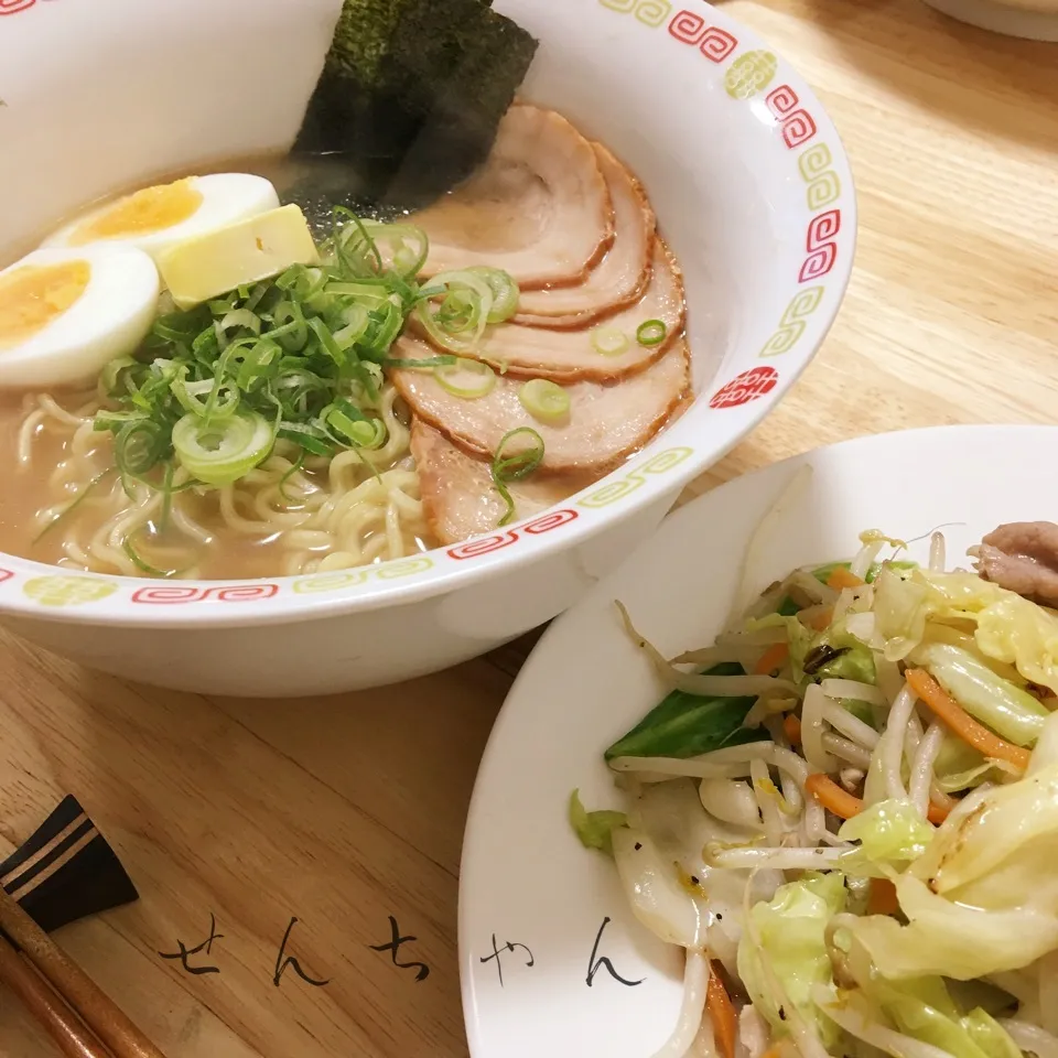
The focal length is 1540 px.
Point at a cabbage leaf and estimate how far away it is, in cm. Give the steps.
Pixel: (794, 950)
Edges: (780, 1034), (807, 875)
Size in the image = sqrt((807 - 780)^2 + (1034 - 875)^2) = 161 px
Physical size ≈ 2.8 cm
Depth = focal length * physical size / size in the image = 1540 * 2.8 / 161 = 26.8 cm
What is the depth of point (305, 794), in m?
0.293
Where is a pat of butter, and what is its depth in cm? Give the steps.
Pixel: (237, 256)
Edges: (163, 282), (309, 230)
Size in the image = sqrt((309 - 163)^2 + (282 - 230)^2) = 155 px
Physical size ≈ 3.4 cm
Depth = focal length * physical size / size in the image = 1540 * 3.4 / 155 = 33.8 cm
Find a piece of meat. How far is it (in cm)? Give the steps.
Pixel: (571, 438)
Edges: (419, 416), (679, 409)
Size in the image = sqrt((679 - 419)^2 + (416 - 409)^2) = 260 px
Physical size ≈ 5.5 cm
Depth = focal length * physical size / size in the image = 1540 * 5.5 / 260 = 32.6 cm
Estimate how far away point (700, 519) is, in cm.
32.2
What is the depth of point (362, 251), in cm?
35.6
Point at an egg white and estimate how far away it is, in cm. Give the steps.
Pixel: (205, 219)
Edges: (42, 246), (273, 191)
Size in the image = sqrt((273 - 42)^2 + (246 - 191)^2) = 237 px
Physical size ≈ 5.6 cm
Depth = focal length * physical size / size in the image = 1540 * 5.6 / 237 = 36.4 cm
